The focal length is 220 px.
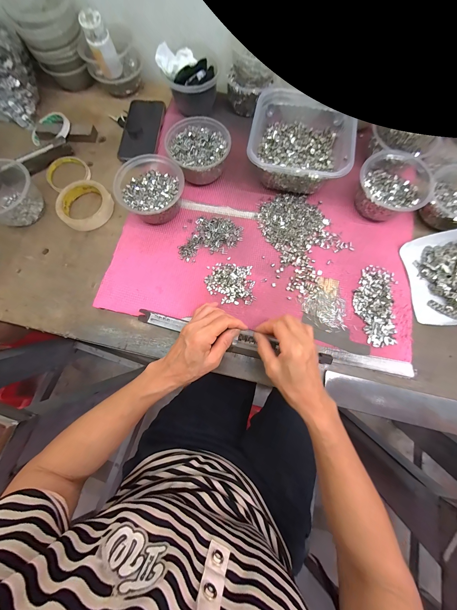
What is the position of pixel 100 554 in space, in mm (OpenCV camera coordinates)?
(-107, 208, 187)

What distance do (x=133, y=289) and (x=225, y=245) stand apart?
180 mm

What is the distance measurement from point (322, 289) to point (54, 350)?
0.904m

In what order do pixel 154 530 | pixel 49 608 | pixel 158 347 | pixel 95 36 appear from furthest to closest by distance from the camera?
1. pixel 95 36
2. pixel 158 347
3. pixel 154 530
4. pixel 49 608

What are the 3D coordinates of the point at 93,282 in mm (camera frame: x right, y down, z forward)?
(-244, -40, 403)

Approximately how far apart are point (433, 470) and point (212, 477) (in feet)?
3.713

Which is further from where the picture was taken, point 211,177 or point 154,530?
point 211,177

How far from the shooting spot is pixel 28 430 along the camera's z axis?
1.404ft

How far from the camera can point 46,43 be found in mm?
445

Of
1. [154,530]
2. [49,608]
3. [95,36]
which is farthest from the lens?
[95,36]

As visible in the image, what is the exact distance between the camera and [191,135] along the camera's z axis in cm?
41.9

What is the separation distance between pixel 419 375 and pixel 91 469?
1.663 ft

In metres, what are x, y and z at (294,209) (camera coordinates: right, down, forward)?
(0.123, -0.177, 0.416)

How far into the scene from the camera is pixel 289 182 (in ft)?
1.294

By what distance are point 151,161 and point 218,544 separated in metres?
0.552

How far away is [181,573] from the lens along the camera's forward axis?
7.70 inches

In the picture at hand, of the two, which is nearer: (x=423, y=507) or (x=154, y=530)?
(x=154, y=530)

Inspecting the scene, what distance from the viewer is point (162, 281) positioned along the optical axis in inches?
15.43

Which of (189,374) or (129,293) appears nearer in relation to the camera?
(189,374)

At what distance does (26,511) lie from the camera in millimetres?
215

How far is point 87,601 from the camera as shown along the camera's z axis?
165 mm

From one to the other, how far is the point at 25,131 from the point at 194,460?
78.8 centimetres

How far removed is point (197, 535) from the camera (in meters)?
0.240
